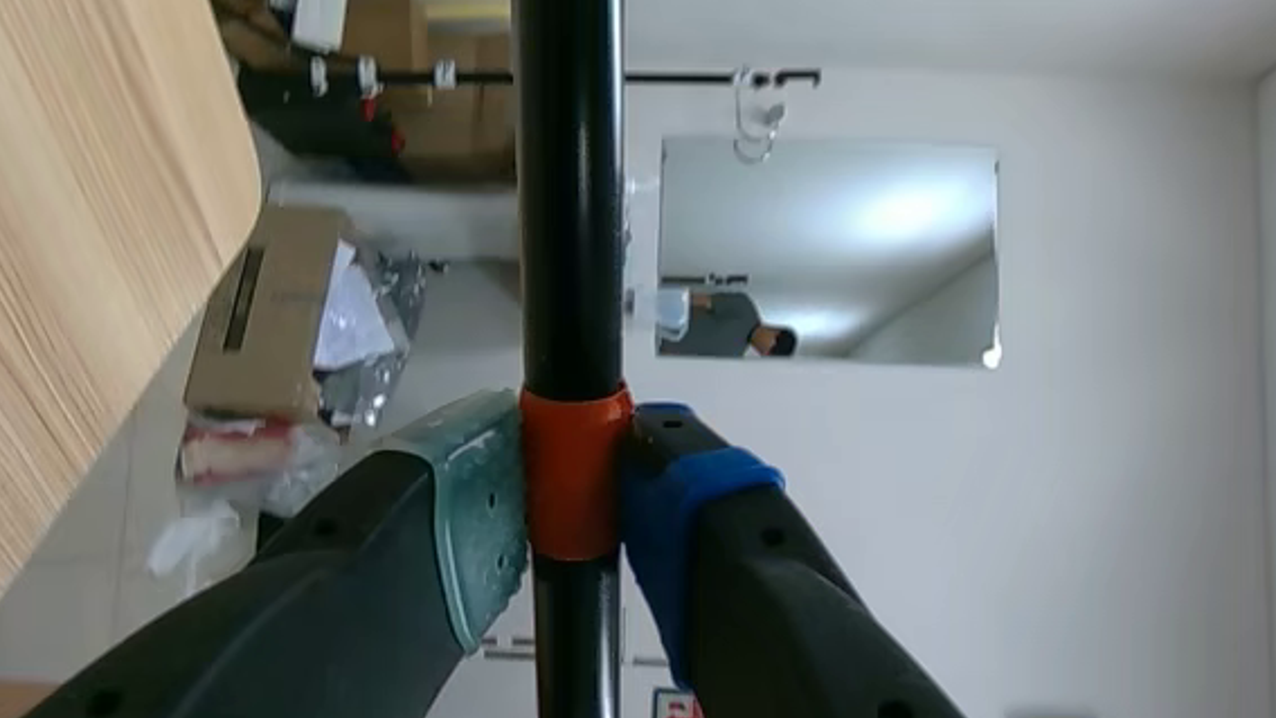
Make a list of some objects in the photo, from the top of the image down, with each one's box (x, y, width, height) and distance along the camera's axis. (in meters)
black clothes rail: [214, 0, 610, 95], 1.590 m
brown cardboard box: [380, 34, 135, 148], 2.231 m
rectangular wall mirror: [655, 137, 344, 230], 2.402 m
brown cardboard box: [185, 207, 166, 216], 1.844 m
clear plastic bag: [317, 248, 108, 180], 1.996 m
clear plastic bag: [178, 416, 166, 102], 1.848 m
clear plastic bag: [146, 497, 95, 99], 1.834 m

